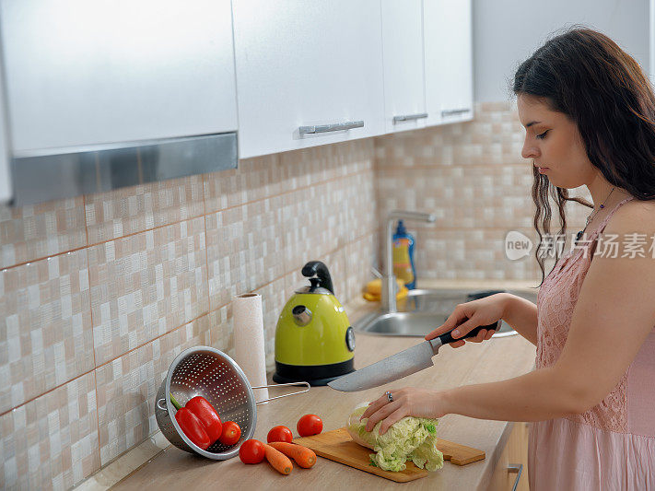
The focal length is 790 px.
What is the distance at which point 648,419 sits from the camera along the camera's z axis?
142 cm

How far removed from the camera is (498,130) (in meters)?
2.99

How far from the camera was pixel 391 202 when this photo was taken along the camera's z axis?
123 inches

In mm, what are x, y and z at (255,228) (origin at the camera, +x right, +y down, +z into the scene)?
(-190, -44, 2091)

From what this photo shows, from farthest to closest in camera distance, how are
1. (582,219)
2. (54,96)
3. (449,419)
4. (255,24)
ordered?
(582,219) → (449,419) → (255,24) → (54,96)

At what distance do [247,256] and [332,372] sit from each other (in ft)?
1.22

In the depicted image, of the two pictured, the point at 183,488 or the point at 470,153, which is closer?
the point at 183,488

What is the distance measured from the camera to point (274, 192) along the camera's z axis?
221cm

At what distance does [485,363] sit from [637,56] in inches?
54.5

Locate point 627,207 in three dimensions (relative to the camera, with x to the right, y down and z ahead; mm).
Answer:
(510, -64, 1329)

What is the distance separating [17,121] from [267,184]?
53.8 inches

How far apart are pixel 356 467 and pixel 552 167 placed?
66 centimetres

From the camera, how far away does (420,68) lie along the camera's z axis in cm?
229

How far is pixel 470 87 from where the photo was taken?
292 cm

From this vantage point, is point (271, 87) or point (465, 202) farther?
point (465, 202)

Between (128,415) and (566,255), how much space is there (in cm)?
91

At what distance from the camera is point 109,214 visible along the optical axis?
57.8 inches

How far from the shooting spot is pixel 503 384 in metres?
1.34

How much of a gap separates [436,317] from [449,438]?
122 centimetres

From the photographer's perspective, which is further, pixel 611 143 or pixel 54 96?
pixel 611 143

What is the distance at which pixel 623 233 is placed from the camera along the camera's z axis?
4.26ft

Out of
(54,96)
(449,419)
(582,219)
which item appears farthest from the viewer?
(582,219)

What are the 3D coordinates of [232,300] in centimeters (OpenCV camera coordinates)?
(-22, 13, 184)
